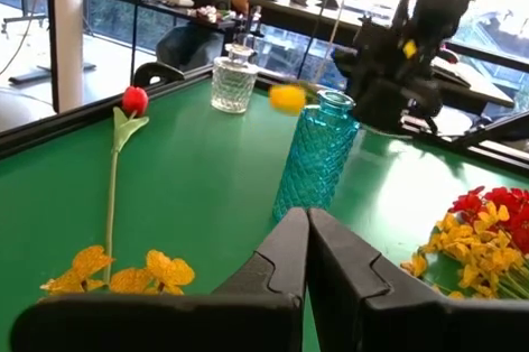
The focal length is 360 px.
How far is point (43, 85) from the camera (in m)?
2.69
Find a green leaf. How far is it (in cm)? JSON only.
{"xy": [132, 124], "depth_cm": 47.2}
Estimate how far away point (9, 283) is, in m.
0.25
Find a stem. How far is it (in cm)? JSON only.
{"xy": [114, 155], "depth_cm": 41.2}
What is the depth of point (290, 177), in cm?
35.9
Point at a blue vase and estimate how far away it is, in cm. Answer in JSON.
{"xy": [326, 128], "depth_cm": 32.6}
